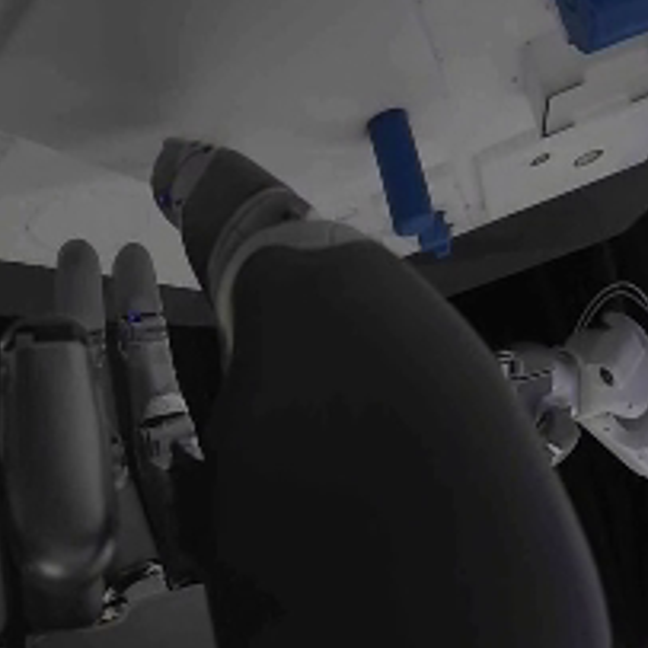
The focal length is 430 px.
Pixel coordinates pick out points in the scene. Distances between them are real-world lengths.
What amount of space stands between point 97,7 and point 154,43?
0.059 ft

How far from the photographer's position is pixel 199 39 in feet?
0.308

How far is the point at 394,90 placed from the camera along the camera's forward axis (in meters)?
0.146

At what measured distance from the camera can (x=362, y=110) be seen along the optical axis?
0.152 meters

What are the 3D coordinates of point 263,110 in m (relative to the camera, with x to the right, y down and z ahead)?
(-0.018, -0.055, 0.132)

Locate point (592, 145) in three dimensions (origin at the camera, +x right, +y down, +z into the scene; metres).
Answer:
(0.176, -0.090, 0.247)

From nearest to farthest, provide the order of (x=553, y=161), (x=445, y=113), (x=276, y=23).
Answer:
(x=276, y=23)
(x=445, y=113)
(x=553, y=161)

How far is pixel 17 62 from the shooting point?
7.4 centimetres

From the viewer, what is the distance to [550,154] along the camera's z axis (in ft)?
0.815

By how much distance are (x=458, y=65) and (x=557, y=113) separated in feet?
0.183

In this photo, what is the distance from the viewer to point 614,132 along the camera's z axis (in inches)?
9.41

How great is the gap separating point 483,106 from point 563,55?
0.047 meters

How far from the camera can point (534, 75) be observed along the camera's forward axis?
0.517 ft

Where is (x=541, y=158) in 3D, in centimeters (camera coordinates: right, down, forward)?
(13.9, -8.2, 25.1)

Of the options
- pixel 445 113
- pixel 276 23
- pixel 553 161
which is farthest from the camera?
pixel 553 161

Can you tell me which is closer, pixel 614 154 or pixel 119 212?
pixel 119 212

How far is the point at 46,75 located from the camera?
0.081 metres

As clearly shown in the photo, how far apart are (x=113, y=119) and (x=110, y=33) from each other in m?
0.030

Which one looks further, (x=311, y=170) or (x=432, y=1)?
(x=311, y=170)

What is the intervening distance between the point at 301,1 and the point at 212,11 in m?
0.022

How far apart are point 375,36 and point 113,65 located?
7.3 cm

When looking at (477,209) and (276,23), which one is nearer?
(276,23)

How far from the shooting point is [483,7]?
0.125 metres
